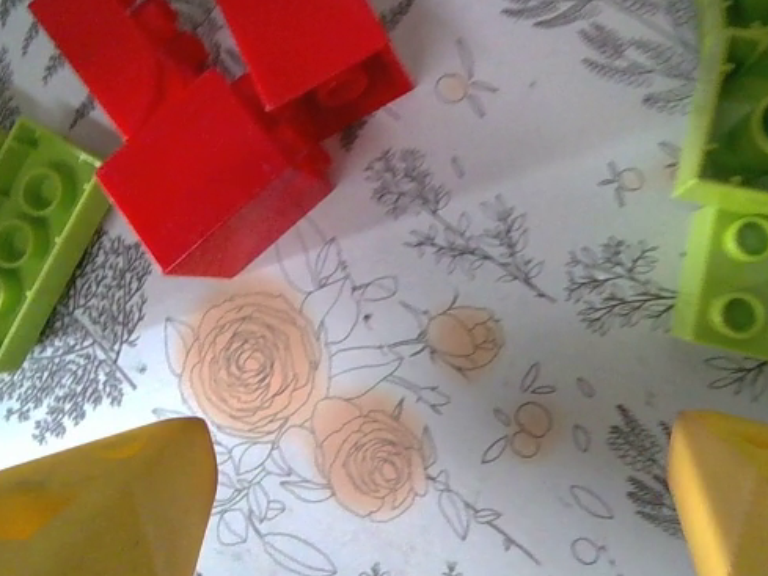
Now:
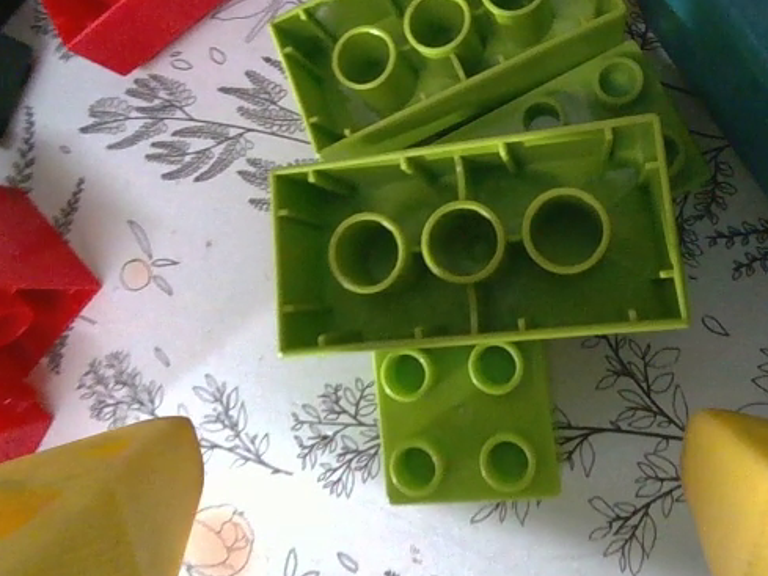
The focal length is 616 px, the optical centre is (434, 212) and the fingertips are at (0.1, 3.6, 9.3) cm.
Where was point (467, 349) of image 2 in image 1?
out of view
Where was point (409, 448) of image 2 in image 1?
[735, 297]
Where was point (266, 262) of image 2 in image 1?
[585, 117]
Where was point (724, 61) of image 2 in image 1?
out of view
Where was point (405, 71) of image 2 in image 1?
out of view
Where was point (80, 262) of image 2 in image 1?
[400, 61]
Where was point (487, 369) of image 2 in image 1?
out of view
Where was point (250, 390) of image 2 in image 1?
[537, 220]
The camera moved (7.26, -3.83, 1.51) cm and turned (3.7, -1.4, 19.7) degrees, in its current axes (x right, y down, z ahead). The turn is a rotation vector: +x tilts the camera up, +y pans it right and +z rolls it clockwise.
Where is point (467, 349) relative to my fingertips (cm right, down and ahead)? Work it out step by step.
Same point in image 1: out of view, so can't triangulate
Depth by eye ≈ 10.9 cm
Right of the camera = (x - centre x) · depth / focal length = (467 - 434) · 10.9 / 616 = 0.6 cm
Down from the camera = (y - centre y) · depth / focal length = (349 - 212) · 10.9 / 616 = 2.4 cm
Offset = (right, down, depth) - fingertips = (0.6, 2.4, 10.9) - (0.1, 3.6, 9.3) = (0.5, -1.2, 1.6) cm
Would closing now pinch that exact spot? no
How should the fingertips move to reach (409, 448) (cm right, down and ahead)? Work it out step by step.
Same point in image 1: (735, 297)
Lens distortion: small
Corrected for the turn = (735, 297) rotated by (-3.7, 1.4, -19.7) degrees = (773, 227)
Shift in x = 773 - 409 = 364 px
Pixels from centre = 773 - 434 = 339 px
Depth = (focal length · move right - pixels from centre · move ahead) / shift = (616 · 7.26 - 339 · 1.51) / 364 = (4472.16 - 511.89) / 364 = 3960.27 / 364 = 10.9 cm
Right of the camera = (x - centre x) · depth / focal length = (409 - 434) · 10.9 / 616 = -0.4 cm
Down from the camera = (y - centre y) · depth / focal length = (448 - 212) · 10.9 / 616 = 4.2 cm
Offset = (right, down, depth) - fingertips = (-0.4, 4.2, 10.9) - (0.1, 3.6, 9.3) = (-0.5, 0.6, 1.6) cm
Would closing now pinch that exact spot? maybe
